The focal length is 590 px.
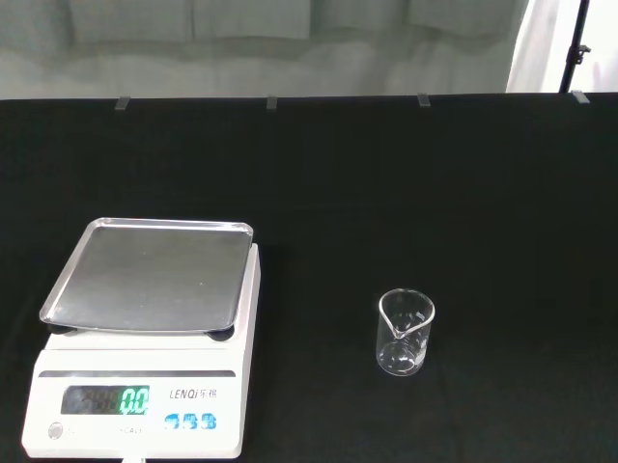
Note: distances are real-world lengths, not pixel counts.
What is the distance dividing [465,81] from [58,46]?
33.97 inches

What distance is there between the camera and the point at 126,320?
555 mm

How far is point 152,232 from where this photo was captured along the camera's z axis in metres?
0.651

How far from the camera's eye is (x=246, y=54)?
48.93 inches

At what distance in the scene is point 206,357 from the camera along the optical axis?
1.781 ft

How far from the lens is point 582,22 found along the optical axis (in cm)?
123.3

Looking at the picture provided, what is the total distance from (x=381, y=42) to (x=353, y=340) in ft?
2.601

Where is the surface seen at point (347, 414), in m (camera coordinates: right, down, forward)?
(0.034, 0.174, 0.564)

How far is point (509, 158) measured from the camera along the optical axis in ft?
2.971

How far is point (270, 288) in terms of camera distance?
0.688 metres

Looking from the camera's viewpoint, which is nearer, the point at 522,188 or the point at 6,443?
the point at 6,443

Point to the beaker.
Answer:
(404, 333)

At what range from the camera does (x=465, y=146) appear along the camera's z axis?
0.930m

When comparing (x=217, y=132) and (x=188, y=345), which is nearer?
(x=188, y=345)

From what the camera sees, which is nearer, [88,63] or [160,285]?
[160,285]

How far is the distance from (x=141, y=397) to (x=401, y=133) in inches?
23.96

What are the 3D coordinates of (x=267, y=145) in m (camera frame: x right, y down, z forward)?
(-0.069, -0.138, 0.926)

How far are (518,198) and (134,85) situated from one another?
859 millimetres
